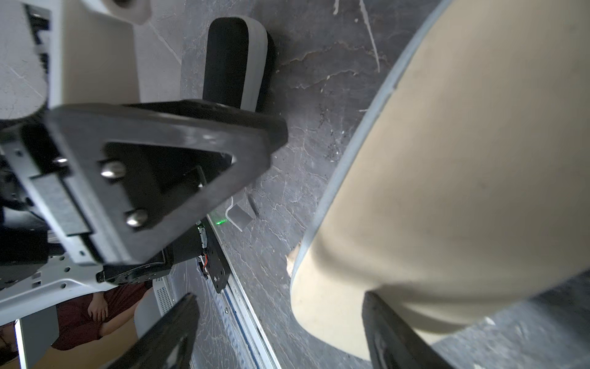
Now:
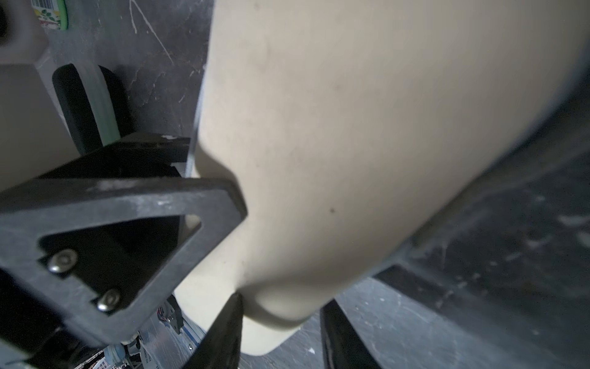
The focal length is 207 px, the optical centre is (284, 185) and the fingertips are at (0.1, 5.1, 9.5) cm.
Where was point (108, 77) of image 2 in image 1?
[269, 43]
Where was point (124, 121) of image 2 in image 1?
[262, 92]
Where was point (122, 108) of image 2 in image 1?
[265, 78]
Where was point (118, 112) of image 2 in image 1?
[263, 81]
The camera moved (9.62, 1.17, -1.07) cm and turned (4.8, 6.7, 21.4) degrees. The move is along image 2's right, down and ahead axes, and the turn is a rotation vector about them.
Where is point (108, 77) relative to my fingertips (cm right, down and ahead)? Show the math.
In image 1: (269, 43)
Lens distortion: small
With the camera's turn undone = (269, 43) rotated by (-4.8, -6.7, -21.4) degrees = (199, 82)
Disparity in x = 199 − 108 = 91 px
Pixels from centre = 199 − 284 = -85 px
Depth = (focal length × move right − pixels from centre × move ahead) ÷ disparity = (207 × 9.62 − (-85) × (-1.07)) ÷ 91 = (1991.34 − 90.95) ÷ 91 = 1900.39 ÷ 91 = 20.9 cm
Right of the camera ≈ -17.7 cm
Down from the camera ≈ -10.2 cm
Offset = (right, down, depth) − fingertips = (-17.7, -10.2, 20.9) − (0.1, 5.1, 9.5) = (-17.8, -15.3, 11.4) cm
Between the fingers? no
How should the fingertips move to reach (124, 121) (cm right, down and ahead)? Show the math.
In image 1: (262, 92)
Lens distortion: small
With the camera's turn undone = (262, 92) rotated by (-4.8, -6.7, -21.4) degrees = (209, 128)
Disparity in x = 209 − 124 = 85 px
Pixels from centre = 209 − 284 = -75 px
Depth = (focal length × move right − pixels from centre × move ahead) ÷ disparity = (207 × 9.62 − (-75) × (-1.07)) ÷ 85 = (1991.34 − 80.25) ÷ 85 = 1911.09 ÷ 85 = 22.5 cm
Right of the camera ≈ -17.3 cm
Down from the camera ≈ -6.4 cm
Offset = (right, down, depth) − fingertips = (-17.3, -6.4, 22.5) − (0.1, 5.1, 9.5) = (-17.4, -11.5, 13.0) cm
Between the fingers? no
